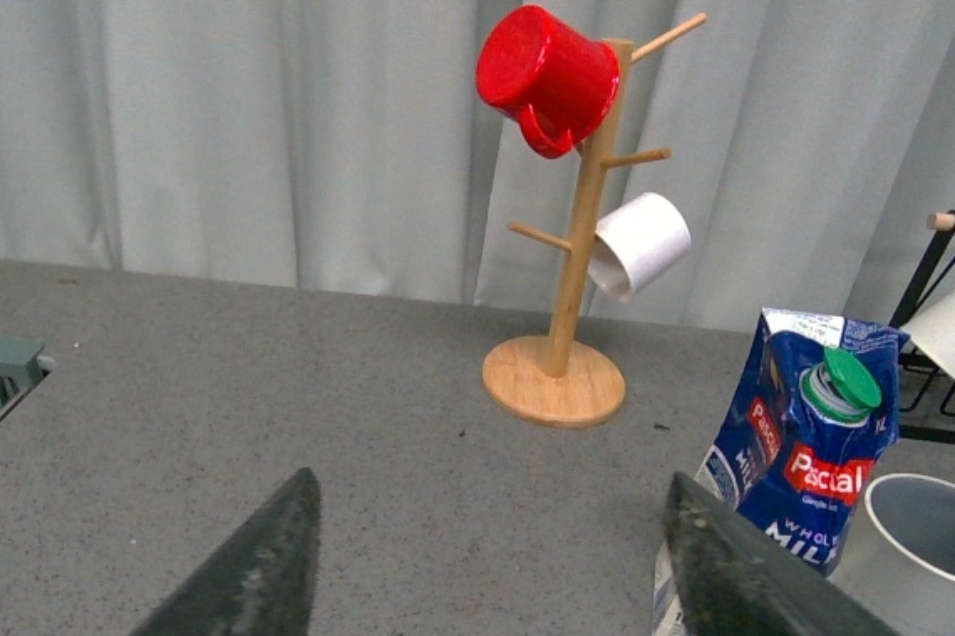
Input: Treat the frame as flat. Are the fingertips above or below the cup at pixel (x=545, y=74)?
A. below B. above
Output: A
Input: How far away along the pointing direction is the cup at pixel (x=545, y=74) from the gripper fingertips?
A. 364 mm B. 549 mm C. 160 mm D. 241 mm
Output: A
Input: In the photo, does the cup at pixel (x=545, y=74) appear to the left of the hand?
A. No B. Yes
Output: A
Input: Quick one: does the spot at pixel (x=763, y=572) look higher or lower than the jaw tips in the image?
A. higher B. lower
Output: B
